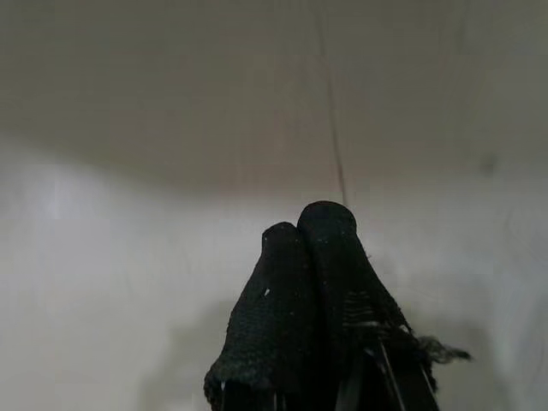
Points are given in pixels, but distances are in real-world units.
From pixel column 316, row 273 to pixel column 487, row 351 it is 0.190 m.
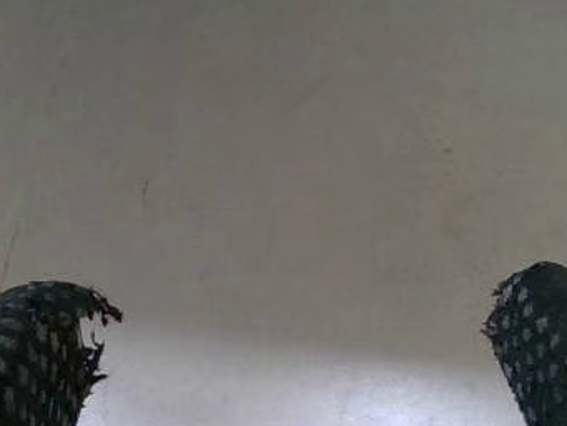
From pixel column 42, row 400 to pixel column 5, row 315 it is 0.011 m.
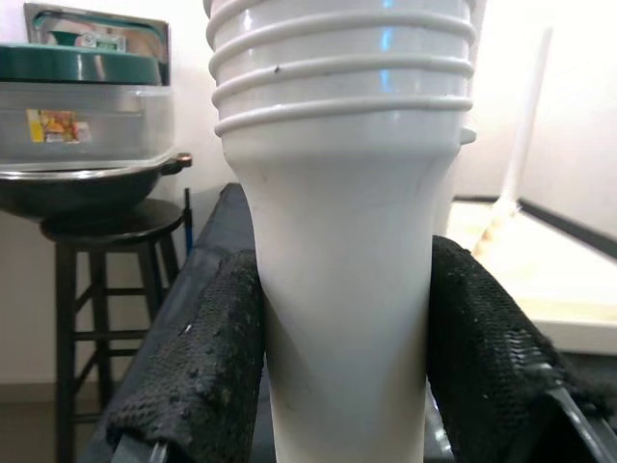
From pixel column 270, row 287 to pixel column 292, row 253 it is 0.011 m.
